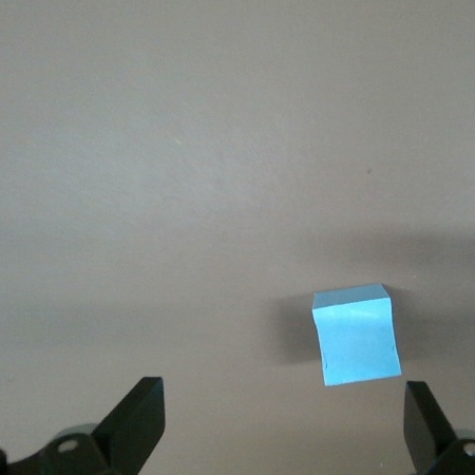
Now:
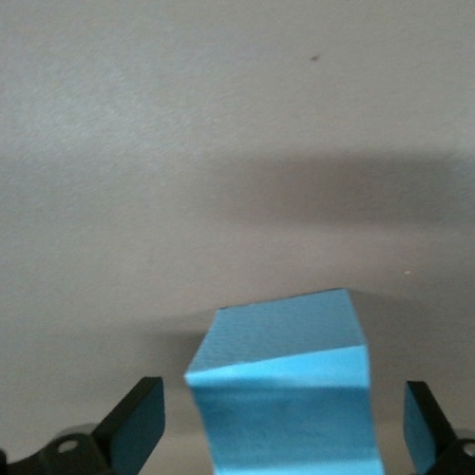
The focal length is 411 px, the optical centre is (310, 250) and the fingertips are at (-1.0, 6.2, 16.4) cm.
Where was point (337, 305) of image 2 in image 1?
[376, 289]
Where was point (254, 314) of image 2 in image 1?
[335, 293]
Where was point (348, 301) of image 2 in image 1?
[382, 287]
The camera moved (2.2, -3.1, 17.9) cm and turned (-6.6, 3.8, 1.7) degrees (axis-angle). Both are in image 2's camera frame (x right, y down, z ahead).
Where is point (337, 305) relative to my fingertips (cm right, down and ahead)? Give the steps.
Match in image 1: (376, 289)
Lens distortion: small
Corrected for the turn = (376, 289) rotated by (6.6, -3.8, -1.7) degrees = (348, 240)
Parallax in y = 240 − 305 = -65 px
Pixels from centre = 240 − 250 = -10 px
Depth = (focal length × move down − pixels from centre × move ahead) ÷ parallax = (411 × (-3.1) − (-10) × 17.9) ÷ (-65) = (-1274.1 − (-179)) ÷ (-65) = -1095.1 ÷ (-65) = 16.8 cm
Right of the camera = (x − centre x) × depth ÷ focal length = (337 − 310) × 16.8 ÷ 411 = 1.1 cm
Down from the camera = (y − centre y) × depth ÷ focal length = (305 − 250) × 16.8 ÷ 411 = 2.2 cm
From the fingertips = (right, down, depth) − fingertips = (1.1, 2.2, 16.8) − (-1.0, 6.2, 16.4) = (2.1, -4.0, 0.4) cm
Would closing now pinch that exact spot? no
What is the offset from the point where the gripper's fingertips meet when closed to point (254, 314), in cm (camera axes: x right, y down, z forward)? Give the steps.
Match in image 1: (335, 293)
Lens distortion: small
Corrected for the turn = (335, 293) rotated by (6.6, -3.8, -1.7) degrees = (308, 245)
Parallax in y = 245 − 314 = -69 px
Pixels from centre = 245 − 250 = -5 px
Depth = (focal length × move down − pixels from centre × move ahead) ÷ parallax = (411 × (-3.1) − (-5) × 17.9) ÷ (-69) = (-1274.1 − (-89.5)) ÷ (-69) = -1184.6 ÷ (-69) = 17.2 cm
Right of the camera = (x − centre x) × depth ÷ focal length = (254 − 310) × 17.2 ÷ 411 = -2.3 cm
Down from the camera = (y − centre y) × depth ÷ focal length = (314 − 250) × 17.2 ÷ 411 = 2.7 cm
From the fingertips = (right, down, depth) − fingertips = (-2.3, 2.7, 17.2) − (-1.0, 6.2, 16.4) = (-1.3, -3.5, 0.8) cm
Would closing now pinch that exact spot? no
